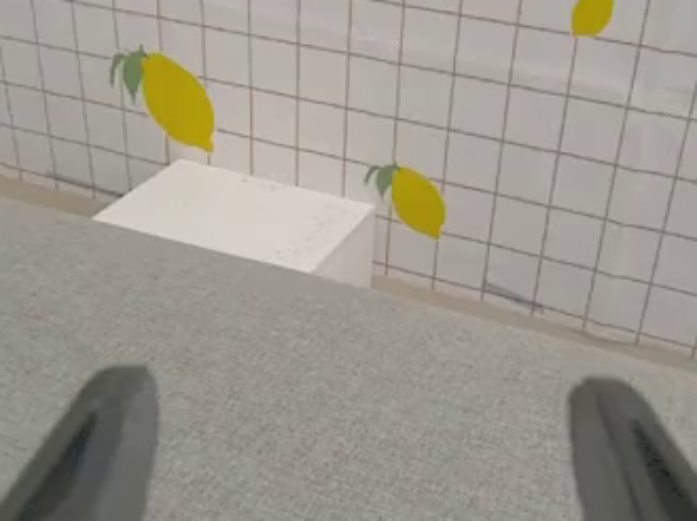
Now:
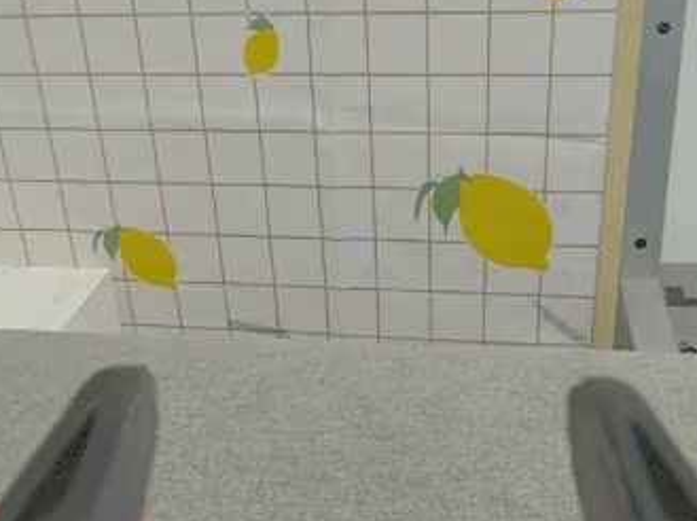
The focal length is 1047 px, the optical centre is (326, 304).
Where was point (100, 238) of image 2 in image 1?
[374, 173]
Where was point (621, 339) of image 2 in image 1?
out of view
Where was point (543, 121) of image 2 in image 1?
out of view
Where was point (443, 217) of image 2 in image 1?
out of view
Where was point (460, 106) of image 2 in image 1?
out of view
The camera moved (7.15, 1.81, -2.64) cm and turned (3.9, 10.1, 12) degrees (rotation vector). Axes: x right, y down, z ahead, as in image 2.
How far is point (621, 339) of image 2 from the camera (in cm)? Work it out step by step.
Same point in image 1: out of view, so can't triangulate
Depth ≈ 97.7 cm
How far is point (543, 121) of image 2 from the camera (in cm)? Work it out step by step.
Same point in image 1: out of view, so can't triangulate
Depth ≈ 87.2 cm
